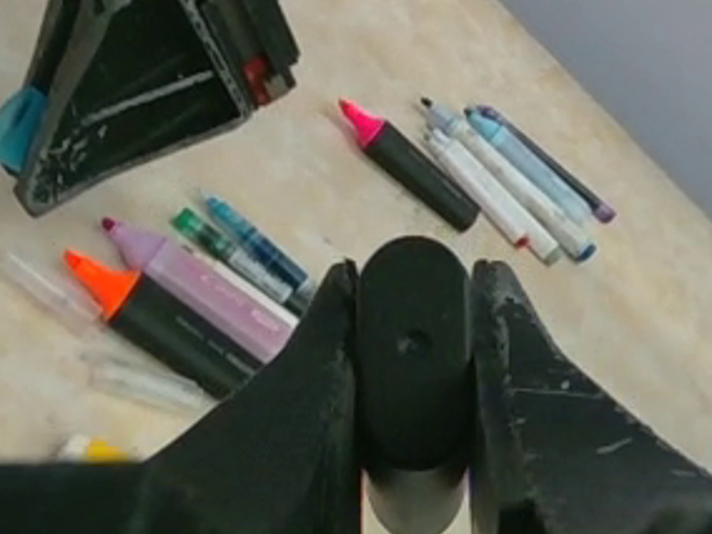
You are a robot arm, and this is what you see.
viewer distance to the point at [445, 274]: 5 inches
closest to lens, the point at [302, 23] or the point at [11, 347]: The point at [11, 347]
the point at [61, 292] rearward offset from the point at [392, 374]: 12 inches
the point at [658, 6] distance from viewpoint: 33 inches
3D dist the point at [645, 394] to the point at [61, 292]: 14 inches
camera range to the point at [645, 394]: 24 inches
